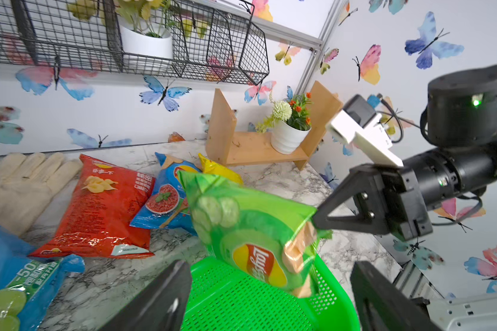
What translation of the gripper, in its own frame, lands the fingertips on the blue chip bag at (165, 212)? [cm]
The fingertips will meet the blue chip bag at (165, 212) after a gripper-frame move of 21.6 cm left, 19.6 cm down and 25.7 cm forward.

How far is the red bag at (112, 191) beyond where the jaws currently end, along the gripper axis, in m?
The red bag at (112, 191): 0.262 m.

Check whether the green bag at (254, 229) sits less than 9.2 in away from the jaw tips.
yep

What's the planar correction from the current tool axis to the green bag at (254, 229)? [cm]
To center the green bag at (254, 229) on the tool axis, the gripper moves 1.7 cm left and 7.7 cm down.

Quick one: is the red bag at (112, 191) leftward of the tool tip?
yep

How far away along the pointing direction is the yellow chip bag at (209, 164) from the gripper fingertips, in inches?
15.3 in forward.

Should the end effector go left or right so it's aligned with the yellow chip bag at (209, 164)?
Going by the photo, left.

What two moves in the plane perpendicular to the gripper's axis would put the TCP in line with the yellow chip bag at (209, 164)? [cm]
Move the gripper 15.7 cm left and 16.2 cm down.

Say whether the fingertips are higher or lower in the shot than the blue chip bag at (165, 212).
The fingertips are lower in the shot.

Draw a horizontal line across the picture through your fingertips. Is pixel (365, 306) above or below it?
In the picture, pixel (365, 306) is below the fingertips.

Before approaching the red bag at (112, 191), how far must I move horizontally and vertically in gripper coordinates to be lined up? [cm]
To line the gripper up with the red bag at (112, 191) in its own frame, it should move 31.4 cm left and 15.0 cm down.

